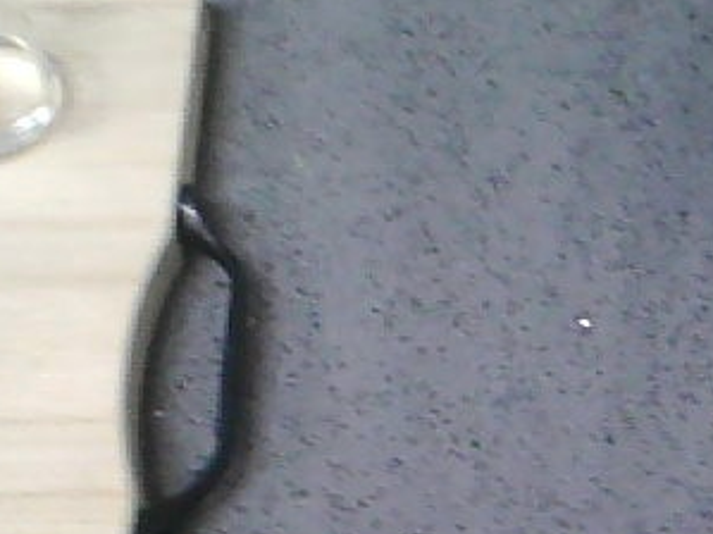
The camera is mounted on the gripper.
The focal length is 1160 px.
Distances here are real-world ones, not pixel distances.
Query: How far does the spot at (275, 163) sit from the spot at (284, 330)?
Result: 0.060 metres
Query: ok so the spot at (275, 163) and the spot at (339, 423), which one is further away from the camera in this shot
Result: the spot at (275, 163)
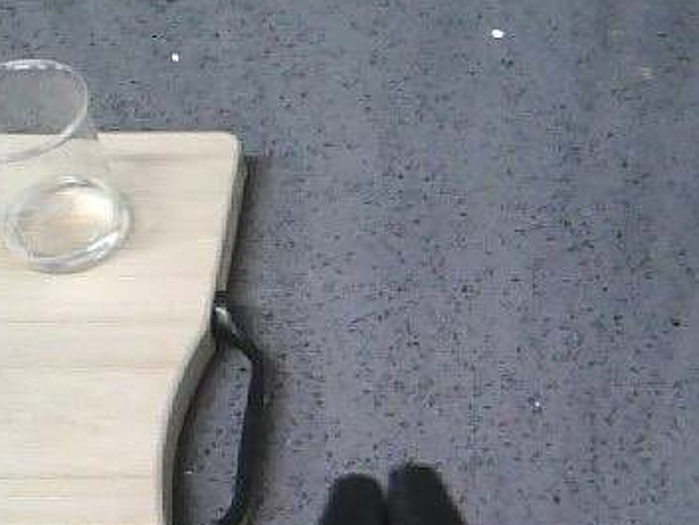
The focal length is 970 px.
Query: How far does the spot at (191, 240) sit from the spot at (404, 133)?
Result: 0.110 metres
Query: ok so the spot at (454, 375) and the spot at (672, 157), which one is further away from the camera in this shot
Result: the spot at (672, 157)
